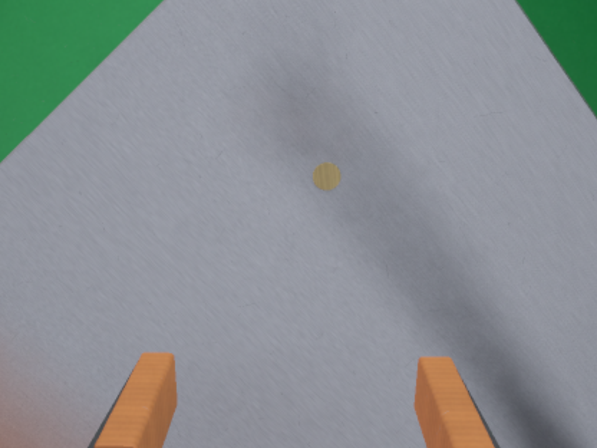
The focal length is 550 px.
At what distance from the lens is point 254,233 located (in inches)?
17.90

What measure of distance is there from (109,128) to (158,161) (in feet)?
0.15

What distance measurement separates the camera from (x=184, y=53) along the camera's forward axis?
412mm

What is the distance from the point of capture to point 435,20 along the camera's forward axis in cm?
40.5

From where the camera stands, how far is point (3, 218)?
1.478 ft

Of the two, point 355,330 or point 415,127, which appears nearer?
point 415,127

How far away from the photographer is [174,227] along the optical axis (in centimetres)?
45.3

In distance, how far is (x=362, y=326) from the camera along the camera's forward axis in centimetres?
48.1

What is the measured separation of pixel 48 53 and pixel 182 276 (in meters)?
0.72

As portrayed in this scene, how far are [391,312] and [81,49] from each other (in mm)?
799

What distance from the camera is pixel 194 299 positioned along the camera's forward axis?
47.3 cm

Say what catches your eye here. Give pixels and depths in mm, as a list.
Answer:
- coin [326, 175]: 438 mm

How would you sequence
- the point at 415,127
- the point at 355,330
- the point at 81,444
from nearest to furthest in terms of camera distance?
the point at 415,127, the point at 355,330, the point at 81,444

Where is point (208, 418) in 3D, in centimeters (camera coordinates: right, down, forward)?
(-8.3, 18.0, 50.9)

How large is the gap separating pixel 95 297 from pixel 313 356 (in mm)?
197

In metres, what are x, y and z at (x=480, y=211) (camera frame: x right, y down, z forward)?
(0.148, -0.010, 0.450)

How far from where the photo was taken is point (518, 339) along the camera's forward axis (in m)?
0.48

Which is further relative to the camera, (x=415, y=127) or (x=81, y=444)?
(x=81, y=444)
